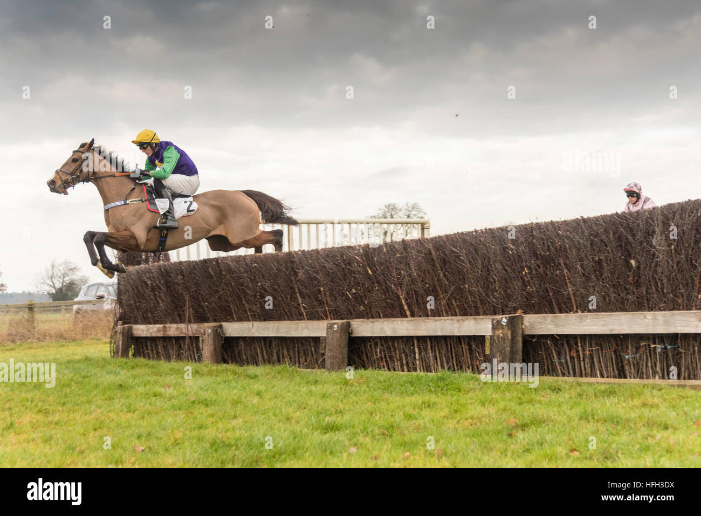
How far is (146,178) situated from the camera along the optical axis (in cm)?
979

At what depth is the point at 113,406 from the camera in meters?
6.02

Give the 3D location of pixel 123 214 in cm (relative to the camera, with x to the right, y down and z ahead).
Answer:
(-369, -71, 964)

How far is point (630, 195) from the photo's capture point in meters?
9.62

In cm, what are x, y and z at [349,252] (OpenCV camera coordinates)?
(-2, -7, 793)

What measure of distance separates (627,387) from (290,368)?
414 centimetres

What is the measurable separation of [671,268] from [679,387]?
1.16 meters

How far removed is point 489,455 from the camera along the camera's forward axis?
391 centimetres

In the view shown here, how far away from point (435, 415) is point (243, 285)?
4828mm

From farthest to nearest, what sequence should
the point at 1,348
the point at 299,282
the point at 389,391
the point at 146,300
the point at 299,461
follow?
the point at 1,348 → the point at 146,300 → the point at 299,282 → the point at 389,391 → the point at 299,461

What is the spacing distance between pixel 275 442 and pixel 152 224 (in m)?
6.35

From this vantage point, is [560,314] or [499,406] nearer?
[499,406]

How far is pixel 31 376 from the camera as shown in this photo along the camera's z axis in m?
8.02

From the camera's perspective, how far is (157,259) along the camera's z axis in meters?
14.4

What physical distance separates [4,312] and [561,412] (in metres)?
17.1

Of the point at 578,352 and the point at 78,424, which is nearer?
the point at 78,424

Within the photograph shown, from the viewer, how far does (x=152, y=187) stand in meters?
9.73

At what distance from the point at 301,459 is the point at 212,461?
58 cm

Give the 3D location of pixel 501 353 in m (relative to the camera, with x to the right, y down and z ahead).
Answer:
(1.63, 1.03, 6.38)

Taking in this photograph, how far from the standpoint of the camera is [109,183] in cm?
979

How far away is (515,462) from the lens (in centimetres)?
371

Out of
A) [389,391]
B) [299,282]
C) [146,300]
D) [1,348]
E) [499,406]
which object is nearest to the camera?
[499,406]
